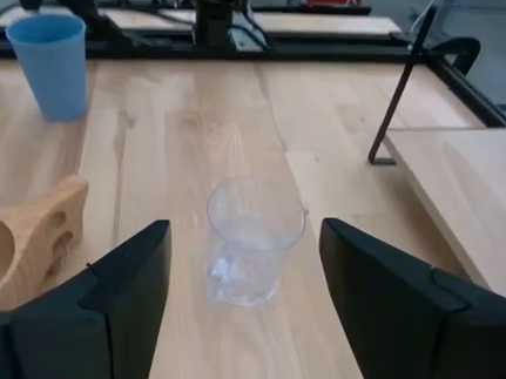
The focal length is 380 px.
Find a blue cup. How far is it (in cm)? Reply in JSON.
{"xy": [51, 51], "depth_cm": 38.4}
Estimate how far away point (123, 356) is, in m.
0.067
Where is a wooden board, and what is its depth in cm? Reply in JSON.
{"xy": [494, 178], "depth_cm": 37.2}
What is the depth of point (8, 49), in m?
0.548
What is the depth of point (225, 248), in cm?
25.5
